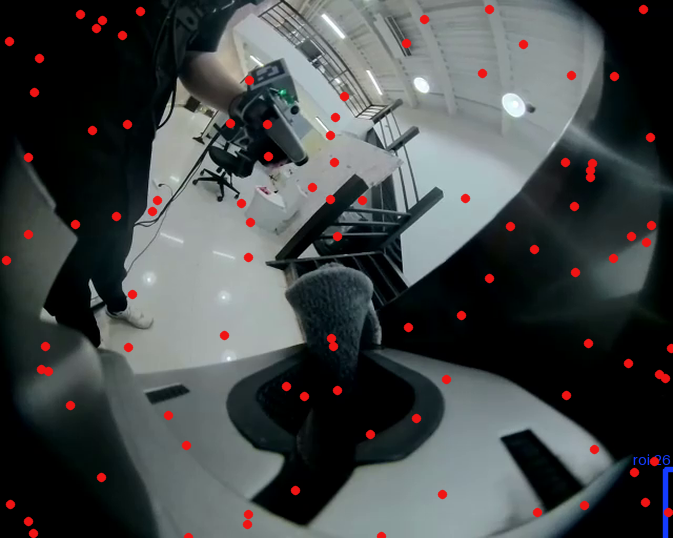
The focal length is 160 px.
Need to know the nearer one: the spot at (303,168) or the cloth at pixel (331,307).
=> the cloth at pixel (331,307)
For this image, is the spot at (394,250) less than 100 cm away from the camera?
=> no
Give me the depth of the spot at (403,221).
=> 212 cm
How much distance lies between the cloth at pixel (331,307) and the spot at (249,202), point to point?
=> 259 cm
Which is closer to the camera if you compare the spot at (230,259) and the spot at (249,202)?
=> the spot at (230,259)
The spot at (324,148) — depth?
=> 236 cm
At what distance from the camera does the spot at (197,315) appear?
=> 79 cm
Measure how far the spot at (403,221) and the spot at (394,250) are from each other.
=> 103 cm
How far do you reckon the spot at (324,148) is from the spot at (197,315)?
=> 287 cm
